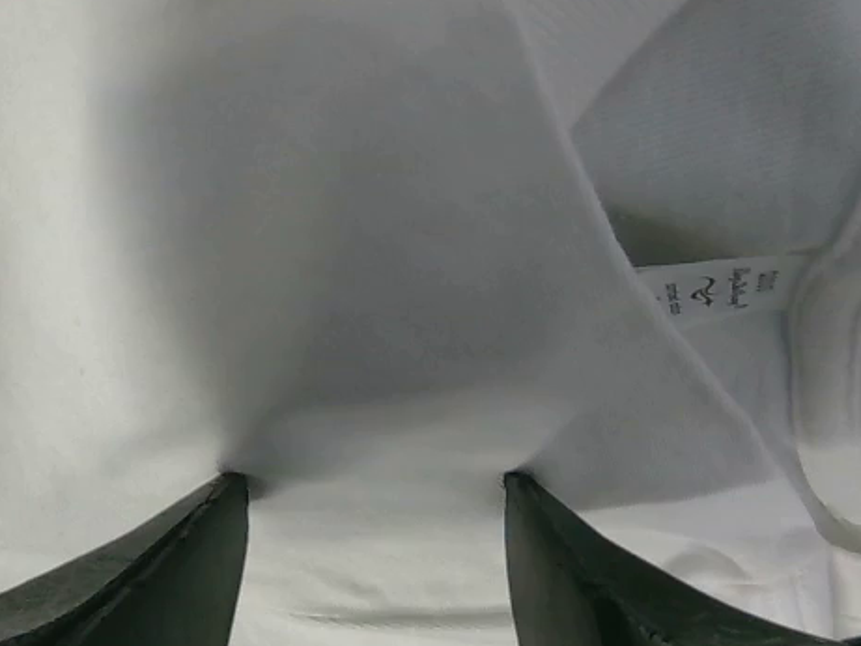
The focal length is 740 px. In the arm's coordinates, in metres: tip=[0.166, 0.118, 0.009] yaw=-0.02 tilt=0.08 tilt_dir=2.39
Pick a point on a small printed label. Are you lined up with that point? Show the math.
Small printed label: at (718, 288)
Where the gripper would land: (374, 479)
Gap right in the picture ≈ 0.057 m
Gap up in the picture ≈ 0.047 m
Picture right, in the arm's axes = (cos(yaw), sin(yaw)) = (cos(-0.02), sin(-0.02)) = (1.000, -0.020)
Picture up, in the arm's axes = (-sin(yaw), cos(yaw)) = (0.020, 1.000)
Move = gap right · picture right + gap up · picture up = 0.057 · (1.000, -0.020) + 0.047 · (0.020, 1.000) = (0.058, 0.046) m
Goal = tip + move = (0.166, 0.118) + (0.058, 0.046) = (0.224, 0.164) m
Distance to move = √(0.058² + 0.046²) = 0.074 m
Lined up (within 0.02 m)? 0.074 ≥ 0.02, so no
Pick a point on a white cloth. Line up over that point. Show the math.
White cloth: at (146, 223)
Where the gripper would land: (374, 479)
Gap right in the picture ≈ -0.034 m
Gap up in the picture ≈ 0.056 m
Picture right, in the arm's axes = (cos(yaw), sin(yaw)) = (cos(-0.02), sin(-0.02)) = (1.000, -0.020)
Picture up, in the arm's axes = (-sin(yaw), cos(yaw)) = (0.020, 1.000)
Move = gap right · picture right + gap up · picture up = -0.034 · (1.000, -0.020) + 0.056 · (0.020, 1.000) = (-0.033, 0.057) m
Goal = tip + move = (0.166, 0.118) + (-0.033, 0.057) = (0.133, 0.175) m
Distance to move = √((-0.033)² + 0.057²) = 0.066 m
Lined up already (within 0.02 m)? 0.066 ≥ 0.02, so no
